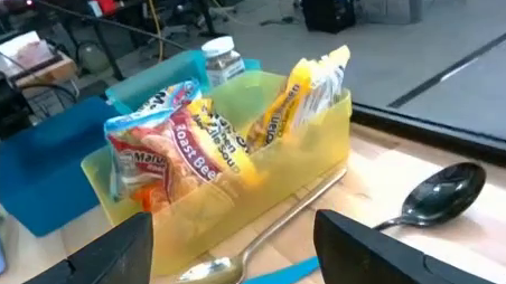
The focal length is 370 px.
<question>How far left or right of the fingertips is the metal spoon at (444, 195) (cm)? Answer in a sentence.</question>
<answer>To line the gripper up with the metal spoon at (444, 195), it needs to move 16.6 cm to the right.</answer>
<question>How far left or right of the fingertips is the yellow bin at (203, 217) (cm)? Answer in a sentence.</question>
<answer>To line the gripper up with the yellow bin at (203, 217), it needs to move 1.5 cm to the left.</answer>
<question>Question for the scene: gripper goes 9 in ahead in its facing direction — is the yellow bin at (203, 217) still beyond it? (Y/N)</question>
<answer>N.</answer>
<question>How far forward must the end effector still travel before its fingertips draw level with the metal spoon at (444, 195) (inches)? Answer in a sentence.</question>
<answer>Ignoring sideways offset, the metal spoon at (444, 195) is ahead of the fingertips along the gripper's axis by 5.9 in.</answer>
